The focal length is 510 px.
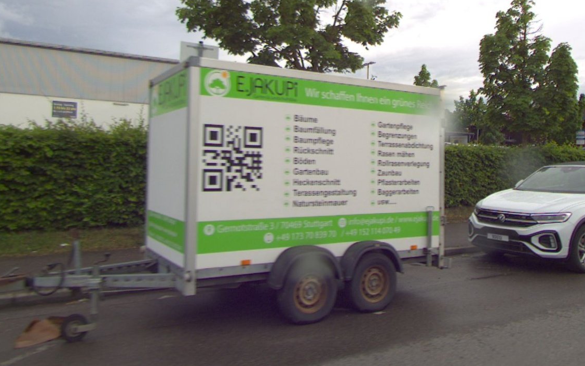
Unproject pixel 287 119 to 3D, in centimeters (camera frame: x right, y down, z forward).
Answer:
(-4, -59, 486)

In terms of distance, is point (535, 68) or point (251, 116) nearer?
point (251, 116)

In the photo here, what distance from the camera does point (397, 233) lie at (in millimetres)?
5560

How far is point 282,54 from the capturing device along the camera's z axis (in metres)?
10.7

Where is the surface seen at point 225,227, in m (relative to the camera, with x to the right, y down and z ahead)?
(-0.58, 0.37, 4.58)

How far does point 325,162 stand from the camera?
16.7 feet

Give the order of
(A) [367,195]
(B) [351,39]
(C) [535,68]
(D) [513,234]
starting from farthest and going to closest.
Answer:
(C) [535,68], (B) [351,39], (D) [513,234], (A) [367,195]

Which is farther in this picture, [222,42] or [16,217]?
[222,42]

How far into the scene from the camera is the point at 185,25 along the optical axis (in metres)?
11.3

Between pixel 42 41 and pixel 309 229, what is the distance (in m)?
40.4

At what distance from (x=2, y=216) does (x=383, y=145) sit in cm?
596

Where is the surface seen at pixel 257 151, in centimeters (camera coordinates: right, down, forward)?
(-31, -28, 473)

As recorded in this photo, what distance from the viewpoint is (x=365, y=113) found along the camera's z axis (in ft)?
17.4

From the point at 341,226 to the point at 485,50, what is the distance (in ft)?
36.2

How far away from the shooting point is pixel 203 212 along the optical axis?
4.48 m

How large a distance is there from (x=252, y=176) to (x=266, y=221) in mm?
428

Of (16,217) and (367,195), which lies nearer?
(367,195)

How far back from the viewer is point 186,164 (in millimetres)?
4393

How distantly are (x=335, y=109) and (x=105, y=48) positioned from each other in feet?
132

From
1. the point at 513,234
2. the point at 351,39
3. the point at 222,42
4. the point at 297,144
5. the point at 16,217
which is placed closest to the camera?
the point at 297,144

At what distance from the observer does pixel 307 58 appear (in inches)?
411

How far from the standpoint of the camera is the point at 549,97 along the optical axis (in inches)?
525

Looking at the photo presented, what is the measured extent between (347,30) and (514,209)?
191 inches
